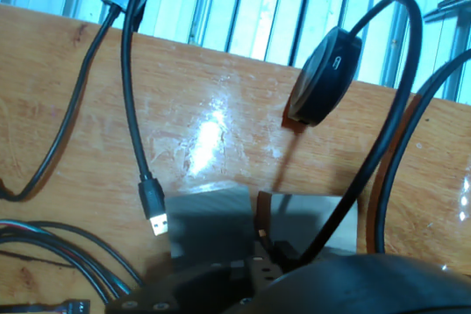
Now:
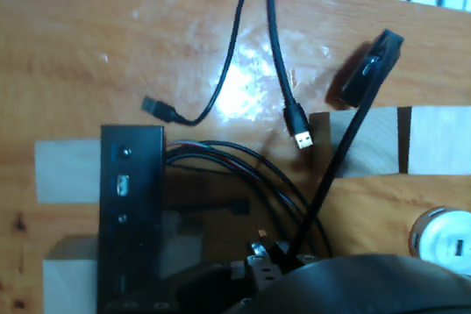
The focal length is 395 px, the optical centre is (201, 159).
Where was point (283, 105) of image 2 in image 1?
[139, 180]
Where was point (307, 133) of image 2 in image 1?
[164, 217]
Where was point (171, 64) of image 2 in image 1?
[2, 124]
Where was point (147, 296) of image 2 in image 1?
on the gripper
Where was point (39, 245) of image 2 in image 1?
out of view
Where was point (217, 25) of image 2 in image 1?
[62, 82]
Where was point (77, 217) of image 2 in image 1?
out of view
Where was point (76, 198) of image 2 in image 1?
out of view
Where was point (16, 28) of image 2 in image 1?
out of view
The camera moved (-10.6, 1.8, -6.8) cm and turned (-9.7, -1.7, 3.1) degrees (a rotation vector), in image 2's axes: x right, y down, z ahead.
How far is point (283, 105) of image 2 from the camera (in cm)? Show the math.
Match in image 1: (139, 180)
Lens distortion: small
With the camera's turn undone = (139, 180) rotated by (9.7, 1.7, -3.1) degrees = (150, 116)
Shift in x = 150 - 283 = -133 px
Pixels from centre = 150 - 201 = -51 px
Depth = (focal length * move right - pixels from centre * move ahead) / shift = (395 * (-10.6) - (-51) * (-6.8)) / (-133) = (-4187 - 346.8) / (-133) = -4533.8 / (-133) = 34.1 cm
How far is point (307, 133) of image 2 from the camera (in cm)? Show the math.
Match in image 1: (164, 217)
Lens distortion: small
With the camera's turn undone = (164, 217) rotated by (9.7, 1.7, -3.1) degrees = (177, 151)
Shift in x = 177 - 307 = -130 px
Pixels from centre = 177 - 201 = -24 px
Depth = (focal length * move right - pixels from centre * move ahead) / shift = (395 * (-10.6) - (-24) * (-6.8)) / (-130) = (-4187 - 163.2) / (-130) = -4350.2 / (-130) = 33.5 cm
